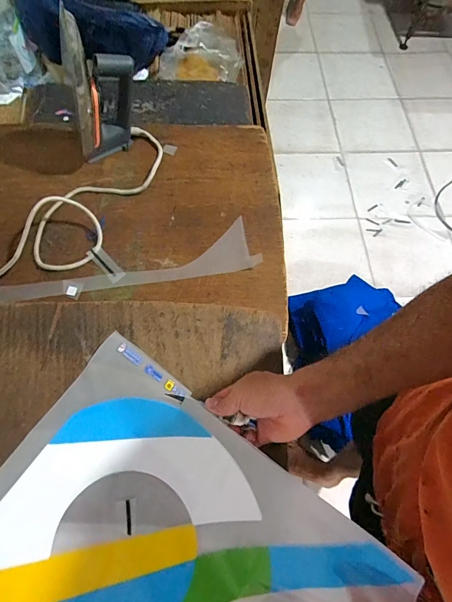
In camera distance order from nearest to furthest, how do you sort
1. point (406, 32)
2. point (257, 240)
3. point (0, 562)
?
point (0, 562)
point (257, 240)
point (406, 32)

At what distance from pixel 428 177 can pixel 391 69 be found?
823 mm

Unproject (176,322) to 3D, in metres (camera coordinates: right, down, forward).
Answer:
(-0.076, 0.033, 0.538)

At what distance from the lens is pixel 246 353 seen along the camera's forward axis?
52.1cm

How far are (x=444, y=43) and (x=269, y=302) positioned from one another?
2.50 m

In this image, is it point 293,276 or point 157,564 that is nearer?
point 157,564

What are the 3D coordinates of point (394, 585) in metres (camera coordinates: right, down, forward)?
(0.161, 0.271, 0.336)

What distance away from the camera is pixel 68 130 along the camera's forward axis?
0.67 m

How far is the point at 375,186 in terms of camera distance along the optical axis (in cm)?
169.6

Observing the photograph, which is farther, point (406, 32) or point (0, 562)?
point (406, 32)

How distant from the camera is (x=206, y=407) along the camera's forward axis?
0.44 meters

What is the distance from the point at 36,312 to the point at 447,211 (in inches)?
69.92

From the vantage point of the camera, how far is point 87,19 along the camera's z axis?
64.0 cm

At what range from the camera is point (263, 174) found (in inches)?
25.60

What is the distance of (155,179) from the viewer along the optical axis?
2.088 feet

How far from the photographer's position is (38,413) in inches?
19.11

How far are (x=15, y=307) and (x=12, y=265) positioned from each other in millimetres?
75

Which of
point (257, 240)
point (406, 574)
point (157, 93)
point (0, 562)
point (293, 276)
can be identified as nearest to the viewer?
point (406, 574)

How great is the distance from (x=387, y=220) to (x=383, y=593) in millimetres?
1561

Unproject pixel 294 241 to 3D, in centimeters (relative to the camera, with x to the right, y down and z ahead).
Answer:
(30.8, -26.8, 157.4)

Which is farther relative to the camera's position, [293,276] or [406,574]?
[293,276]

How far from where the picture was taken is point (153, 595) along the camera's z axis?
40.4cm

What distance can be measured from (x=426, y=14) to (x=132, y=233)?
249.5 cm
